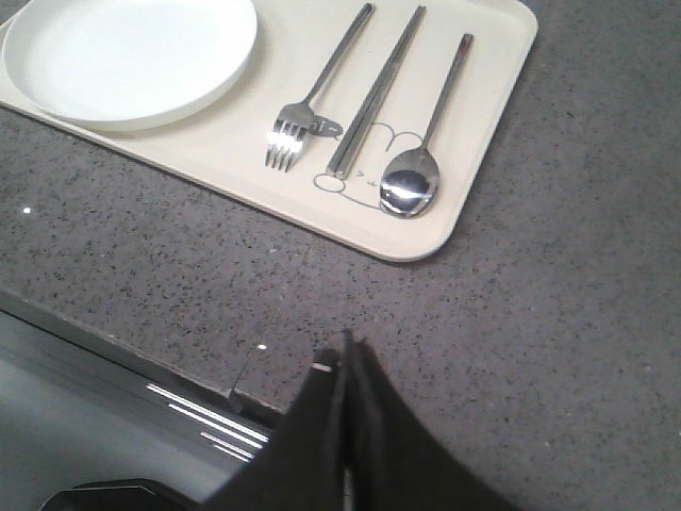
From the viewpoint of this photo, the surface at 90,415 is 1.011 metres away.
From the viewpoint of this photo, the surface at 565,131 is 0.373 metres away.
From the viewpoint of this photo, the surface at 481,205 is 0.340 metres away.
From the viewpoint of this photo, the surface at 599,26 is 0.432 metres away.
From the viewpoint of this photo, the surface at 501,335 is 0.294 metres away.
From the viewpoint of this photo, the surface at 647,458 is 0.261 metres away.
